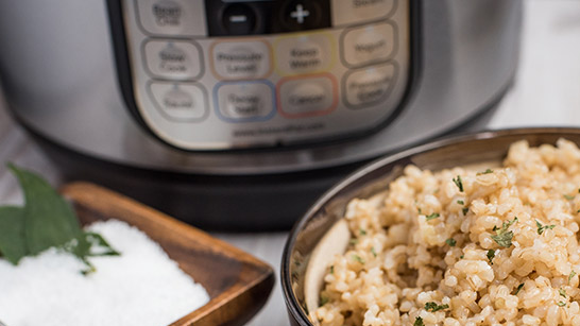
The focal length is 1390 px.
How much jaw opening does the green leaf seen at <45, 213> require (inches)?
0.8 in.
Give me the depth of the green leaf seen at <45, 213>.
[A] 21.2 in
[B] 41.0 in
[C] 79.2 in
A
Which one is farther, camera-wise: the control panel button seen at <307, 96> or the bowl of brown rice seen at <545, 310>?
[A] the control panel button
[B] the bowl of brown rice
A
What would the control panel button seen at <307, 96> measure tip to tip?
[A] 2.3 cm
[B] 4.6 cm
A
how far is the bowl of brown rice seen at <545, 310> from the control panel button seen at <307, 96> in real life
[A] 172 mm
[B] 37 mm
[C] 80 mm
A
